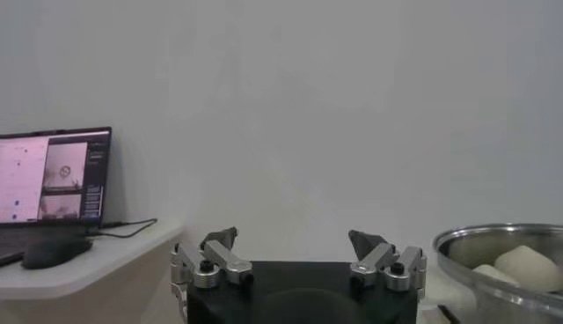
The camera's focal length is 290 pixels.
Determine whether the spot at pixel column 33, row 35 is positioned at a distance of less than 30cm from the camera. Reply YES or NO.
NO

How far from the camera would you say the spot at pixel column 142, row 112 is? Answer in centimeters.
70.2cm

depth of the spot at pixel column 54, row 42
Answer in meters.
0.727m

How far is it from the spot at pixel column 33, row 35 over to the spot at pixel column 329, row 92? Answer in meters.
0.764m

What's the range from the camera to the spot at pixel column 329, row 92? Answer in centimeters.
64.6cm

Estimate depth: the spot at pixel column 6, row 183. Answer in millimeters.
691mm

